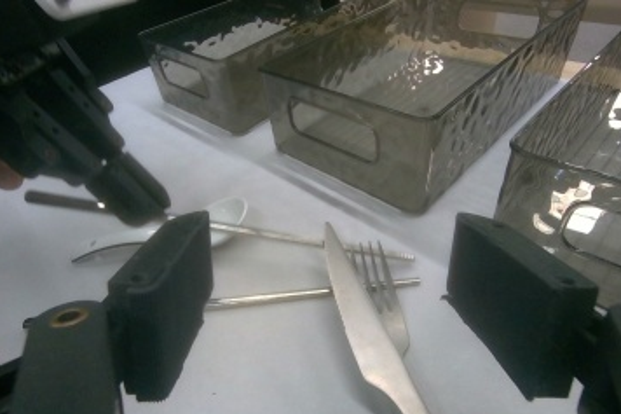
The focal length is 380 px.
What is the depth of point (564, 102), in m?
0.224
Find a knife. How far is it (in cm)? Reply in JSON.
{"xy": [382, 367], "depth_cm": 17.2}
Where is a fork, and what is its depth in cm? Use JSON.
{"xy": [384, 297], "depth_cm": 21.8}
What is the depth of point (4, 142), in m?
0.164
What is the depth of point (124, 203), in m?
0.212
